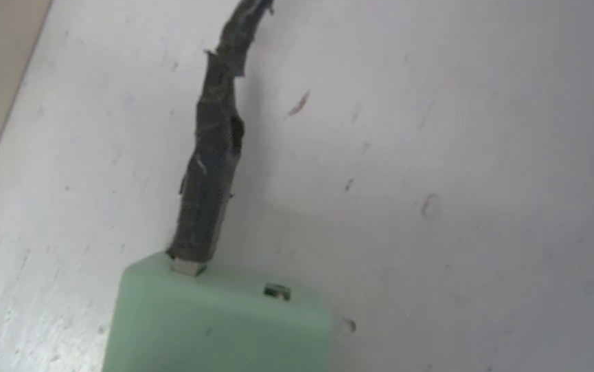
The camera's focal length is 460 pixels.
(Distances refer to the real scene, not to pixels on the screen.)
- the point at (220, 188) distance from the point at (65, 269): 4.5 centimeters
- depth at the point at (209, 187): 8.8 centimeters
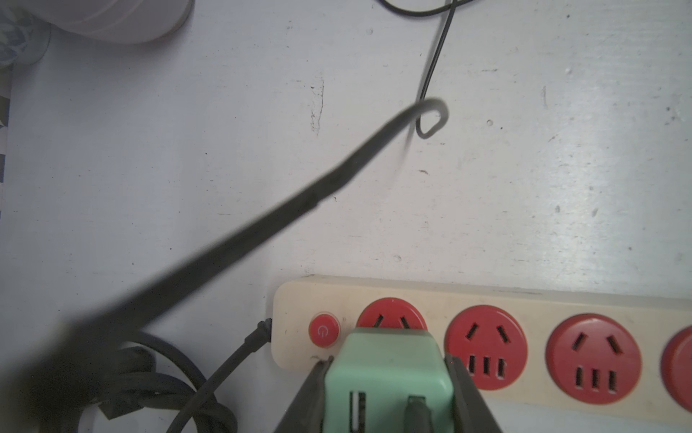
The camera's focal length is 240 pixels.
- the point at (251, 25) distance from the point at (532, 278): 23.6 centimeters
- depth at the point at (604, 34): 13.1 centimeters
